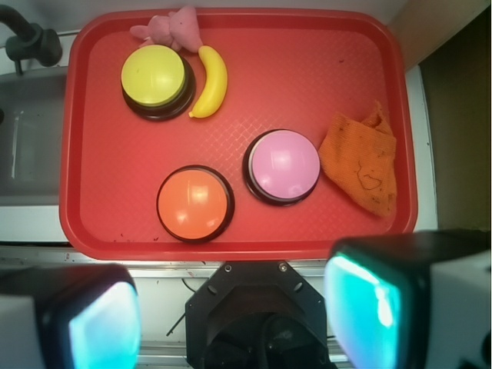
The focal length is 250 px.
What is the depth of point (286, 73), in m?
0.313
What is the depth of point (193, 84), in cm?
30.4
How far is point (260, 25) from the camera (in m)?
0.314
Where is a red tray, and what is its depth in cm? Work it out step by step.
Position in the image: (307, 54)
Opposite edges: (63, 134), (411, 134)
Size in pixels = 411 − 63 = 348 px
Real size ≈ 41.9 cm
Distance = focal length × real size / size in pixels = 250 × 41.9 / 348 = 30.1 cm
